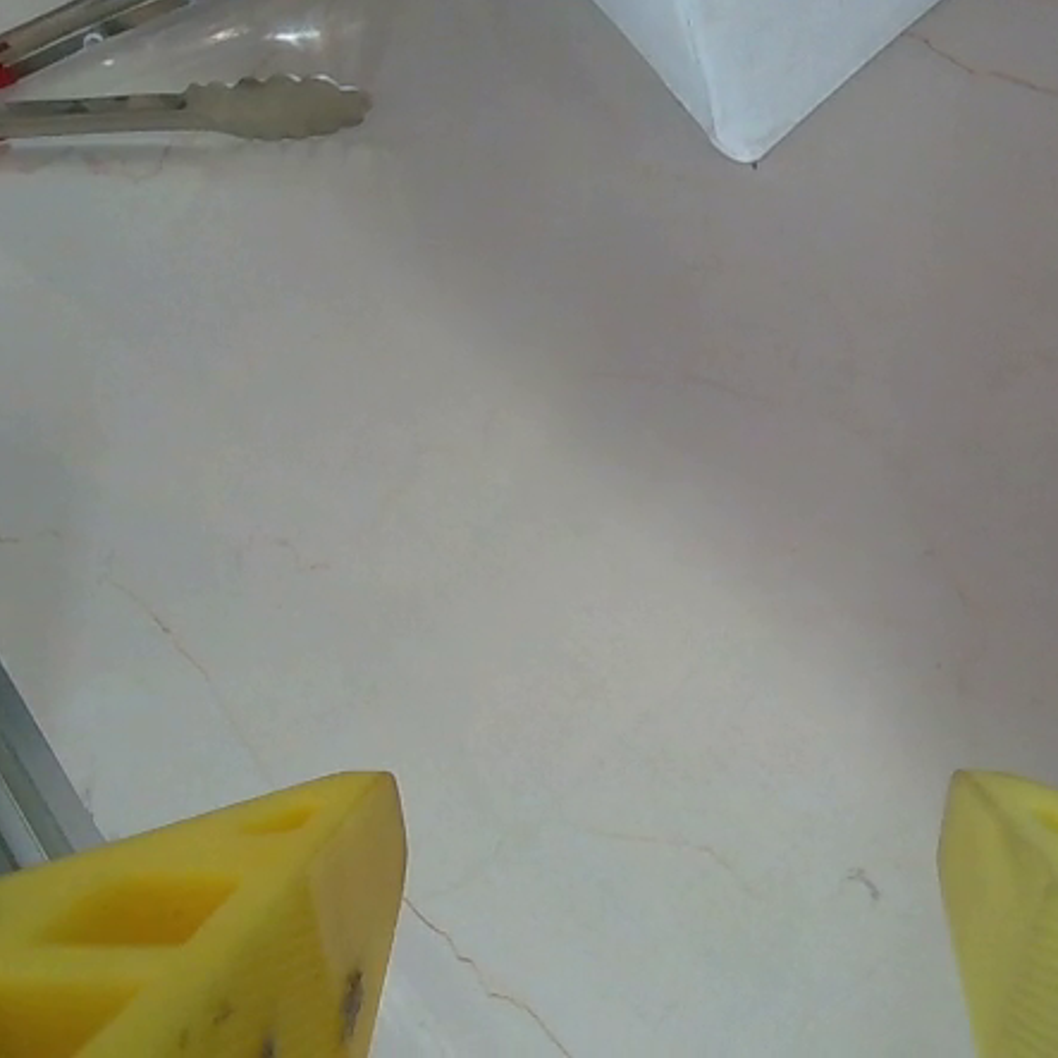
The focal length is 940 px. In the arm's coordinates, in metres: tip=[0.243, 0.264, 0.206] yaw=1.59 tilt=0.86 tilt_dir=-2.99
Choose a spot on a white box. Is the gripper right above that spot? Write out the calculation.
White box: pixel (755, 8)
Going straight down, the gripper lands at: (765, 845)
Gap right in the picture ≈ 0.009 m
Gap up in the picture ≈ 0.236 m
Picture right, in the arm's axes = (cos(yaw), sin(yaw)) = (cos(1.59), sin(1.59)) = (-0.019, 1.000)
Picture up, in the arm's axes = (-sin(yaw), cos(yaw)) = (-1.000, -0.019)
Move = gap right × picture right + gap up × picture up = 0.009 × (-0.019, 1.000) + 0.236 × (-1.000, -0.019) = (-0.236, 0.005) m
Goal = tip + move = (0.243, 0.264) + (-0.236, 0.005) = (0.007, 0.269) m
Distance to move = √((-0.236)² + 0.005²) = 0.236 m
Lined up (within 0.02 m)? 0.236 ≥ 0.02, so no
